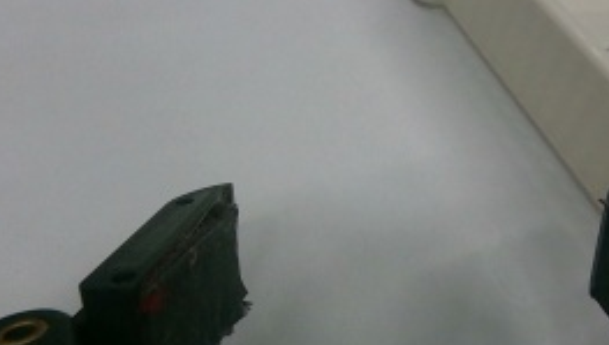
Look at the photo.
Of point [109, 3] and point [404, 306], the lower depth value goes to point [404, 306].
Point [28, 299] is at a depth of 0.12 metres.
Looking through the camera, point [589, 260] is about 0.13 metres away.
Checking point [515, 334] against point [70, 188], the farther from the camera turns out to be point [70, 188].
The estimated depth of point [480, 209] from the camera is 0.14 metres.
